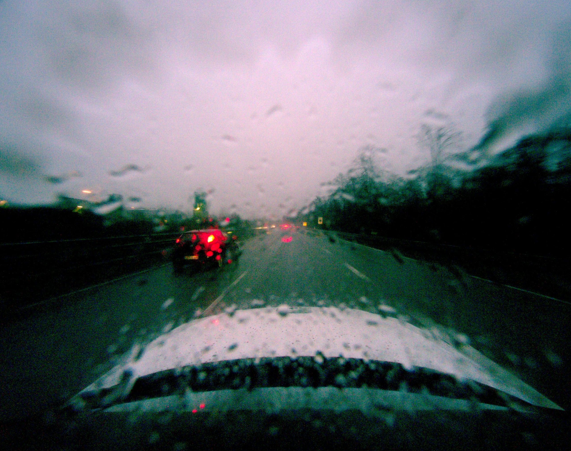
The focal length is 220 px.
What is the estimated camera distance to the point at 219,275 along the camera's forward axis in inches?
259

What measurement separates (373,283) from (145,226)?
3293 centimetres

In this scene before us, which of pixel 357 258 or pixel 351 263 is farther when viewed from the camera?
pixel 357 258

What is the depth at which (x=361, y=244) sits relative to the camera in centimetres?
1730

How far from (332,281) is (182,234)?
4463 mm

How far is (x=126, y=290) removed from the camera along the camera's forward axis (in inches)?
219

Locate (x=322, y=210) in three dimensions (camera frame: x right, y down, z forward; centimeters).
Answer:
(1057, -435, 6135)

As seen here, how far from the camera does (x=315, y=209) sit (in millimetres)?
61595

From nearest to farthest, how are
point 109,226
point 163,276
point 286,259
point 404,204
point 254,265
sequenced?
point 163,276
point 254,265
point 286,259
point 404,204
point 109,226

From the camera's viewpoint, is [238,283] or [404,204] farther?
[404,204]

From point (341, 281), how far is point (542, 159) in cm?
4302

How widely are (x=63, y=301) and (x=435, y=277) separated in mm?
8988

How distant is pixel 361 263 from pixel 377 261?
1284 millimetres

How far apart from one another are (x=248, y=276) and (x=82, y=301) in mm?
3648

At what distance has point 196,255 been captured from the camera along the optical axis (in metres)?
6.33

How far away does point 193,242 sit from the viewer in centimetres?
645

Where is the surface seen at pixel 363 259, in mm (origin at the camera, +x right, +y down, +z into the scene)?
(3465, 1492, 9453)

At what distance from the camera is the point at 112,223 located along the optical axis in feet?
83.9

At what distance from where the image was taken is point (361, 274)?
669cm

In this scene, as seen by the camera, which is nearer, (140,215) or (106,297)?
(106,297)

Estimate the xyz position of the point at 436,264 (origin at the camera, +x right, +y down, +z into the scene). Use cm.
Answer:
(611, 156, 855)

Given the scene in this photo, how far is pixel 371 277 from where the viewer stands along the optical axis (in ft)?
20.5

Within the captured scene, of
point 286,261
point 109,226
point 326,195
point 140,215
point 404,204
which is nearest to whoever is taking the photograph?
point 286,261
